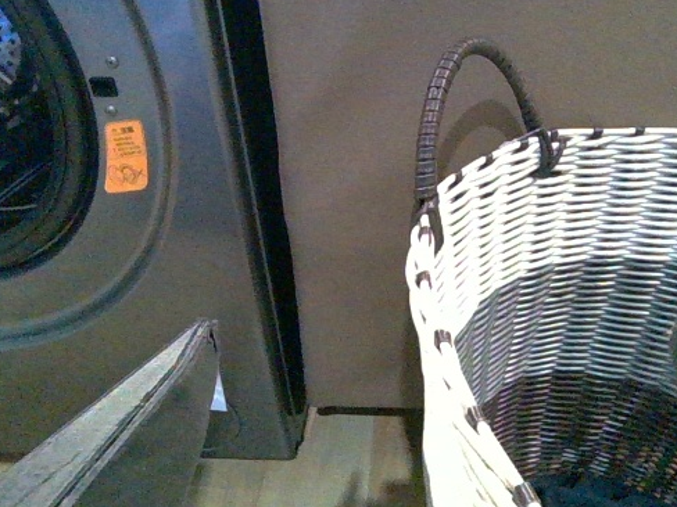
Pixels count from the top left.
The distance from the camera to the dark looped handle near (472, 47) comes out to 0.327 m.
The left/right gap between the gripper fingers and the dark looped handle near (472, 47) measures 0.043 m to the right.
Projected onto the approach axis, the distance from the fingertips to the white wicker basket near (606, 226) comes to 0.313 m.
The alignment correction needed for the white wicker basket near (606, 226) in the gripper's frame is 0.175 m to the right and 0.176 m down.
